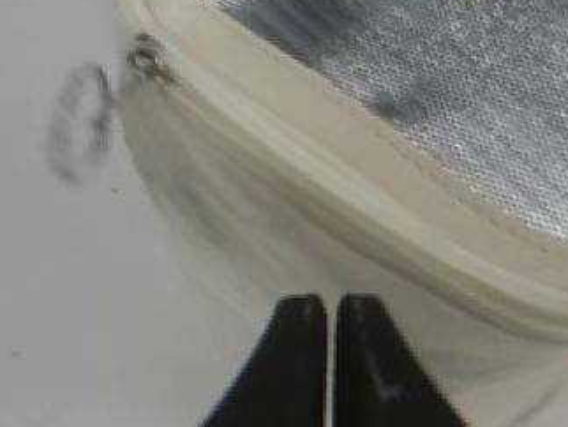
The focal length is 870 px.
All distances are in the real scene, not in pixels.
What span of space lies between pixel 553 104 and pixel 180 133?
79 mm

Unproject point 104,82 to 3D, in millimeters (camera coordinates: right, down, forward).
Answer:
(-72, -53, 348)

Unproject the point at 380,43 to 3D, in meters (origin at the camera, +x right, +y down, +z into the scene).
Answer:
(0.021, -0.037, 0.184)

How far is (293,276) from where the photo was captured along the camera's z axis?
0.646ft

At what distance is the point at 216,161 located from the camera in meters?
0.182

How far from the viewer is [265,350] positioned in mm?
102

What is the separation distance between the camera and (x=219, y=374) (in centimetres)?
29.3

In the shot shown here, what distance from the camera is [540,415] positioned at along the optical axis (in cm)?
28.6

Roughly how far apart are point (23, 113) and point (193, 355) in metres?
0.122

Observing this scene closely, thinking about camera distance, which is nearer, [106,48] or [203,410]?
[203,410]

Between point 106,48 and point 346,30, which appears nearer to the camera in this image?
point 346,30

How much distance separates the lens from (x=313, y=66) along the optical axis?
180 millimetres

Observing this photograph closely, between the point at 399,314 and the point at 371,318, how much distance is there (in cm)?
6.7

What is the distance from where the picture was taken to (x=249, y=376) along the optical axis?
9.6 cm

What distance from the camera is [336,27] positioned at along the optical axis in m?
0.185

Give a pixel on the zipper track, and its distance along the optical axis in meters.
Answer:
(323,163), 0.166 meters

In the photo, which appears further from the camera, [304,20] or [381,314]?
[304,20]

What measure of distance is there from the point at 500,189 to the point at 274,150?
0.044 meters
